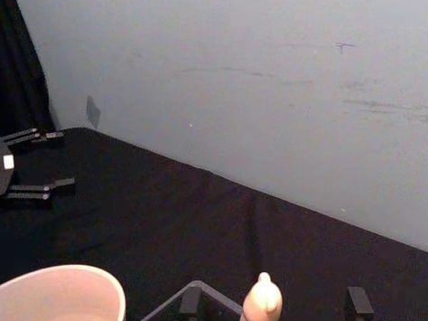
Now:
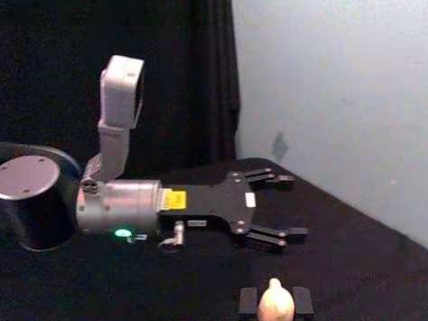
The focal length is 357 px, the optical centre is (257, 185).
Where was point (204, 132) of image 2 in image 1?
[7, 109]
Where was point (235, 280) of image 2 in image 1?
[34, 249]
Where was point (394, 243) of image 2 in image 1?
[198, 181]
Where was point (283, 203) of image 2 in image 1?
[96, 167]
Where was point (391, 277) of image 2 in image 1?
[191, 209]
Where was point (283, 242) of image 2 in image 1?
[47, 195]
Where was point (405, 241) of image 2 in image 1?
[209, 177]
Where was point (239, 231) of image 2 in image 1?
out of view
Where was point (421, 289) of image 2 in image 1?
[215, 213]
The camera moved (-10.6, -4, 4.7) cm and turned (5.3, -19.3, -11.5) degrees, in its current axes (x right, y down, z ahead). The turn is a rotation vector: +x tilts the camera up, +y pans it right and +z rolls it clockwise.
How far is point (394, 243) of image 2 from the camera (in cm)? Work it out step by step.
Match in image 1: (198, 181)
Lens distortion: small
Corrected for the turn = (198, 181) rotated by (-5.3, 19.3, 11.5) degrees = (317, 215)
Parallax in x = 317 - 394 = -77 px
Pixels from centre = 317 - 257 = 60 px
Depth = (focal length · move right - pixels from centre · move ahead) / parallax = (357 · (-10.6) - 60 · 4.7) / (-77) = (-3784.2 - 282) / (-77) = -4066.2 / (-77) = 52.8 cm
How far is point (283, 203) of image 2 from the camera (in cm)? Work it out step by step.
Match in image 1: (96, 167)
Lens distortion: small
Corrected for the turn = (96, 167) rotated by (-5.3, 19.3, 11.5) degrees = (228, 183)
Parallax in x = 228 - 283 = -55 px
Pixels from centre = 228 - 257 = -29 px
Depth = (focal length · move right - pixels from centre · move ahead) / parallax = (357 · (-10.6) - (-29) · 4.7) / (-55) = (-3784.2 - (-136.3)) / (-55) = -3647.9 / (-55) = 66.3 cm
